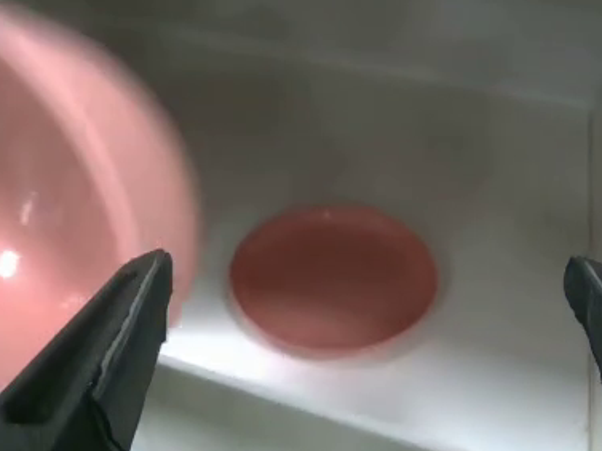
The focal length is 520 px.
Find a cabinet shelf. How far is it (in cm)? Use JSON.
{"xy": [465, 413], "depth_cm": 38.8}
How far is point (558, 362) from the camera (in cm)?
42.1
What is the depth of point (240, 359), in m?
0.418
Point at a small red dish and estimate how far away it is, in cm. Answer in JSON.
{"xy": [334, 282], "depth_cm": 46.8}
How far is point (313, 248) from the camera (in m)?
0.474
